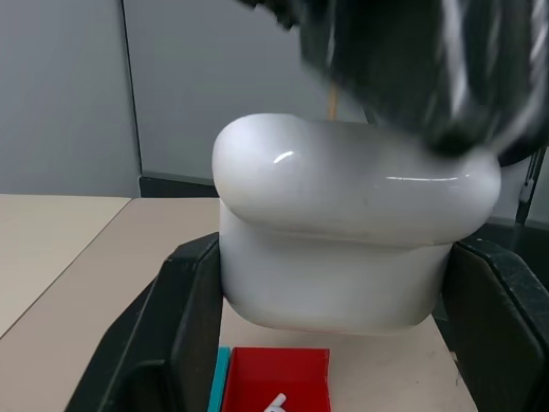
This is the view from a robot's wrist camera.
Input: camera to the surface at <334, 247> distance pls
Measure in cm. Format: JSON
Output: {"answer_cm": 8.2}
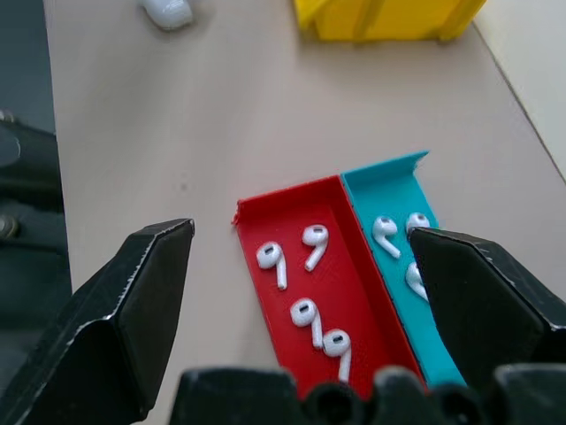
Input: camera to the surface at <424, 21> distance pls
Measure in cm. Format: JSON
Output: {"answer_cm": 31.6}
